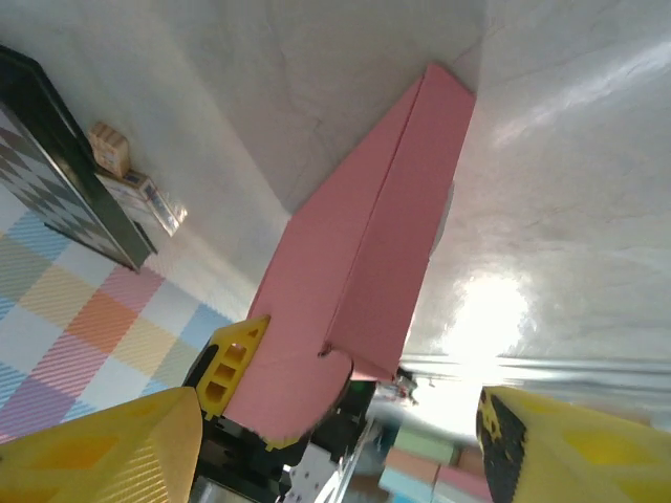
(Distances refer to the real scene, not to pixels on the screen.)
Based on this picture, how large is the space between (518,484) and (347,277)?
0.076 meters

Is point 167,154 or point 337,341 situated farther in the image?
point 167,154

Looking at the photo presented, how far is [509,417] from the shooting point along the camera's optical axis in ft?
0.256

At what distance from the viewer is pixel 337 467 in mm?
553

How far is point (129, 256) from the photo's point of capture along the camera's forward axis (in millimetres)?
576

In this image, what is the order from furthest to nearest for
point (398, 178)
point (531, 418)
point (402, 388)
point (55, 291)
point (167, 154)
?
point (55, 291) > point (402, 388) > point (167, 154) > point (398, 178) > point (531, 418)

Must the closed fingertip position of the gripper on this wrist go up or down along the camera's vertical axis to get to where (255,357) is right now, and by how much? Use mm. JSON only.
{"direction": "down", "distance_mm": 23}

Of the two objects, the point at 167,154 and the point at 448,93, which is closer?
the point at 448,93

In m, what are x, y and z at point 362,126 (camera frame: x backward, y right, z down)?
(-0.229, 0.018, -0.070)

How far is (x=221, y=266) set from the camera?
556 mm

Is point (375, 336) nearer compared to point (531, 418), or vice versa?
point (531, 418)

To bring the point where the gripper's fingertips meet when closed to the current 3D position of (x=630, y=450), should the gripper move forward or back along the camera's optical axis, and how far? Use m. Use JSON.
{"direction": "back", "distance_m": 0.026}

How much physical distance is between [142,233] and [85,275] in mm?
270

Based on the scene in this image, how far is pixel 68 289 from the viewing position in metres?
0.740

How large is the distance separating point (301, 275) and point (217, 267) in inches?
15.23

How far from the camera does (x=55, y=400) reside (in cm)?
70.0

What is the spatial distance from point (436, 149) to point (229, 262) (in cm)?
40.3

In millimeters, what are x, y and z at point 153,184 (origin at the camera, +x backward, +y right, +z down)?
(-426, -184, -71)

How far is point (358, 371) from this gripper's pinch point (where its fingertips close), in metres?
0.041

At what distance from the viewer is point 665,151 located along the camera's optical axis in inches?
6.50

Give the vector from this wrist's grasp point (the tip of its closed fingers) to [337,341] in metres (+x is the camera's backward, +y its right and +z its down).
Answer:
(-0.034, 0.000, -0.008)

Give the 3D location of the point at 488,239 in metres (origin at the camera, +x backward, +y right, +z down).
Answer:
(-0.260, 0.100, -0.009)

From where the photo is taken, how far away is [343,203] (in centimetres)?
19.4

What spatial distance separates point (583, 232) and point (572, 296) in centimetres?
6.7

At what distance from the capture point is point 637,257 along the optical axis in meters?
0.217

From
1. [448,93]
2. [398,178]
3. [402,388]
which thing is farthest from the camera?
[402,388]

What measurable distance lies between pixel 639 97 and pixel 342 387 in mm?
153
